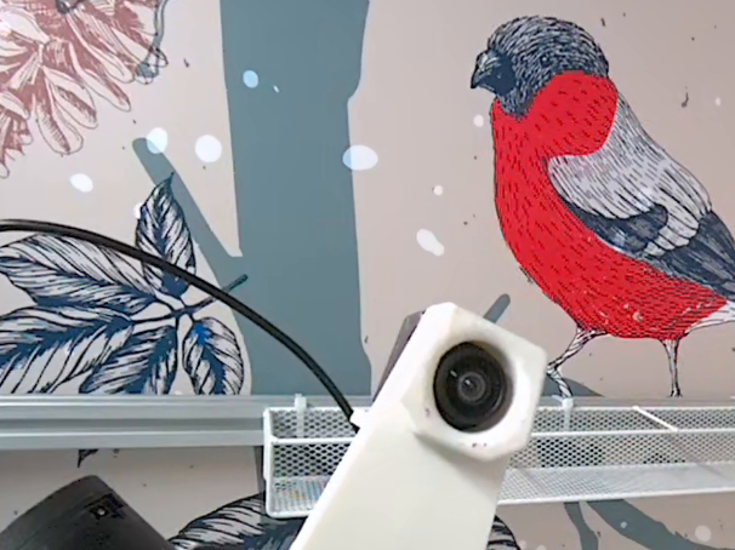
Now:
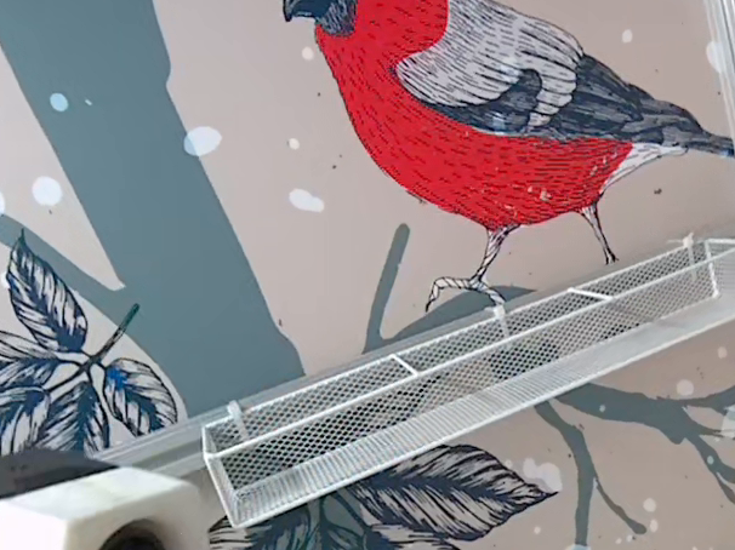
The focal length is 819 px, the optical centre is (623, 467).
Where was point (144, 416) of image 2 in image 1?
[212, 377]
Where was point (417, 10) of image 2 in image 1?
[584, 121]
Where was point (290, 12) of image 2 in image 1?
[476, 82]
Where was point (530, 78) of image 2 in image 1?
[659, 212]
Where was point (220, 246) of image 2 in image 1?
[339, 252]
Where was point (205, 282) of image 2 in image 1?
[314, 279]
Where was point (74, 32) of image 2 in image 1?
[288, 27]
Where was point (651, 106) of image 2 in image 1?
out of view
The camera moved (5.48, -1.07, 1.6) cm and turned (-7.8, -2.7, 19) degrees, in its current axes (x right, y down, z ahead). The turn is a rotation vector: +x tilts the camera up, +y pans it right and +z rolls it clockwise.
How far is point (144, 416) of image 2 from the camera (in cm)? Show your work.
Same point in image 1: (212, 377)
Lens distortion: small
Without the rotation = (212, 377) rotated by (7.8, 2.7, -19) degrees = (229, 400)
Shift in x = 229 − 144 = 85 px
Pixels from centre = 229 − 623 = -394 px
Depth = (focal length × move right − pixels from centre × move ahead) / shift = (819 × 5.48 − (-394) × 1.6) / 85 = (4488.12 − (-630.4)) / 85 = 5118.52 / 85 = 60.2 cm
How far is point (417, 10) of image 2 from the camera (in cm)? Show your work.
Same point in image 1: (584, 121)
Lens distortion: small, but non-square pixels can throw off triangulation
Depth by eye ≈ 63.7 cm
